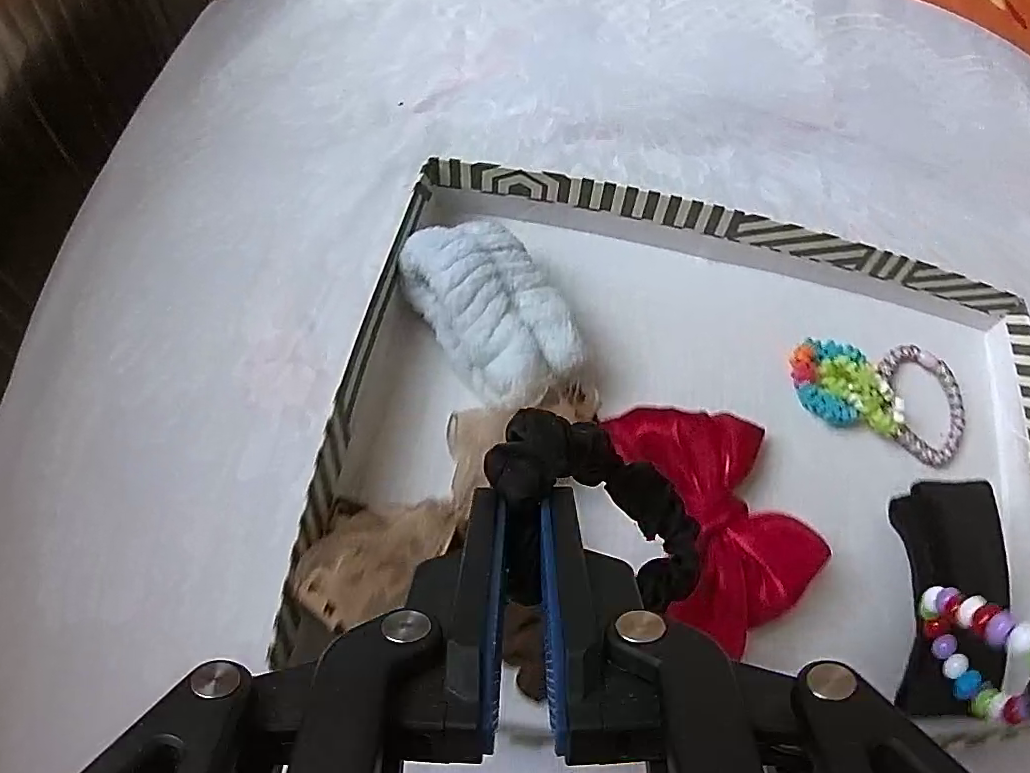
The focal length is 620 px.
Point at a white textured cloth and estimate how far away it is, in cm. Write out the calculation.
Position in the image: (505, 329)
Edge pixels: (439, 227), (546, 391)
Size in pixels = sqrt((546 - 439)^2 + (391 - 227)^2) = 196 px
True size: about 7.9 cm
Distance from the camera = focal length * true size / size in pixels = 620 * 7.9 / 196 = 25.0 cm
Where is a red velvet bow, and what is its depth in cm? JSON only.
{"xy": [761, 559], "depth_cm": 20.5}
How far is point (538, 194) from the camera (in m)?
0.28
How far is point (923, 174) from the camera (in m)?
0.33
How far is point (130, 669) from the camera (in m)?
0.19
